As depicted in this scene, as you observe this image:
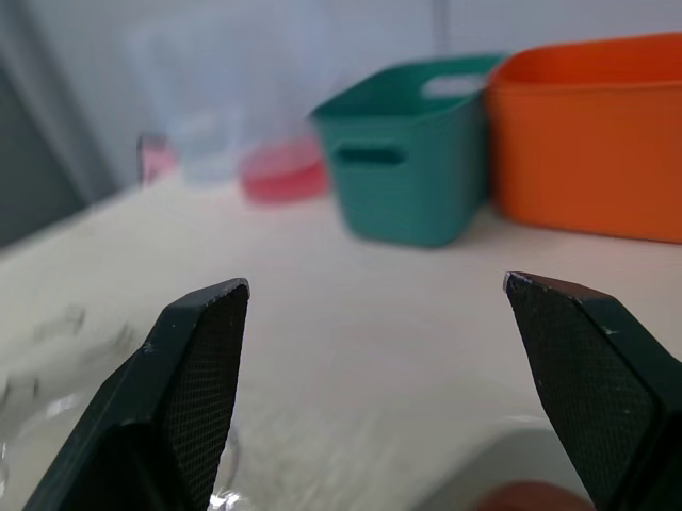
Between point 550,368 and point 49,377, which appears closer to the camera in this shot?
point 550,368

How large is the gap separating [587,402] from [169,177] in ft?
3.081

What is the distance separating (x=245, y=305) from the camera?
0.326 feet

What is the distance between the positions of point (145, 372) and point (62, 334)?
0.505m

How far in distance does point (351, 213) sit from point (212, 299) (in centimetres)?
40.9

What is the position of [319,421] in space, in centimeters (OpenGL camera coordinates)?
(-1.6, -11.9, -30.0)

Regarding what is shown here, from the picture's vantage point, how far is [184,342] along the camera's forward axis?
6.5 centimetres

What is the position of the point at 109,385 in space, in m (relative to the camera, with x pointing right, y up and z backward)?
(-0.034, -0.019, -0.060)

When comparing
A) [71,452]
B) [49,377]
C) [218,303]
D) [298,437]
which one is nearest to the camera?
[71,452]

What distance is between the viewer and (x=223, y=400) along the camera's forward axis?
7.9 cm

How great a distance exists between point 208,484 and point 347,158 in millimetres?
395

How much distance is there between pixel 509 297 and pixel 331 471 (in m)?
0.212

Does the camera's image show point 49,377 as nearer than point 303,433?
No

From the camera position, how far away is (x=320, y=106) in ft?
1.473

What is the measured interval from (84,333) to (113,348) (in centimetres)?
6.3

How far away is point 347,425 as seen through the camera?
0.959 feet

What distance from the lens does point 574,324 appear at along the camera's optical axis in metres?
0.073

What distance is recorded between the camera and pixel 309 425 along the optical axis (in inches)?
11.72

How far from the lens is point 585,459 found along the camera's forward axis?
0.071m

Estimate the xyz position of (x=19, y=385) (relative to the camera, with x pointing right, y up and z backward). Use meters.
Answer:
(-0.317, -0.129, -0.409)

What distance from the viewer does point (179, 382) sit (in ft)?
0.202

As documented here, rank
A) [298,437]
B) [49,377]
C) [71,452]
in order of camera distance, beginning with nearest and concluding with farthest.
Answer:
[71,452]
[298,437]
[49,377]

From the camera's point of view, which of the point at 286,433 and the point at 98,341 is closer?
the point at 286,433
